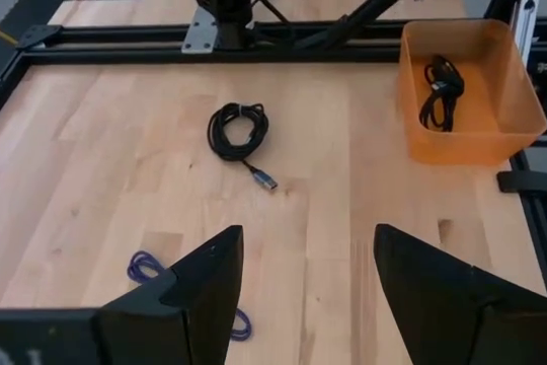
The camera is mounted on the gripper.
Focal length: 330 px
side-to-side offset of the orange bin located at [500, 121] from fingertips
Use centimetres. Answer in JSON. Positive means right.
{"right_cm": 26.4}
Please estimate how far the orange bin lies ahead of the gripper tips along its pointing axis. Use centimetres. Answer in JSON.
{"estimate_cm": 30.8}
